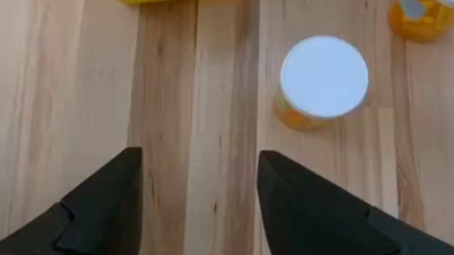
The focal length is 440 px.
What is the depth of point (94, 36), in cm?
32.4
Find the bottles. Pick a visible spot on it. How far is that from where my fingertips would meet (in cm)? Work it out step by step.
Where the fingertips would meet: at (207, 173), depth ~ 11.0 cm
Bottles: at (323, 82), depth ~ 23.0 cm
Forward = object depth - fingertip depth = 23.0 - 11.0 = 12.0 cm
Right of the fingertips ~ 7.3 cm
Down from the fingertips ~ -2.7 cm
Total distance = sqrt(forward**2 + right**2 + down**2) = sqrt(12.0**2 + 7.3**2 + (-2.7)**2) = 14.3 cm
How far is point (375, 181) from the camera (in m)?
0.275
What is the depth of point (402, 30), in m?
0.289
